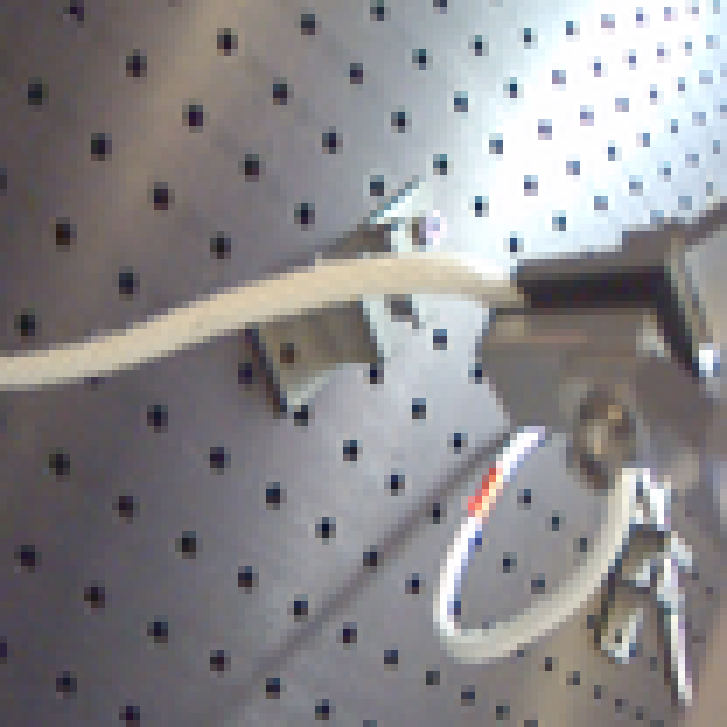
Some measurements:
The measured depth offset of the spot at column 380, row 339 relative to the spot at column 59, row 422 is 3.3cm.
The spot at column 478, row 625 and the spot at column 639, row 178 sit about 20.3cm from each other.
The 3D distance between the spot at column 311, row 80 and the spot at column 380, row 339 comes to 7.8cm.
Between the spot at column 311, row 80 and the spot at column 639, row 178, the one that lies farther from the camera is the spot at column 639, row 178.
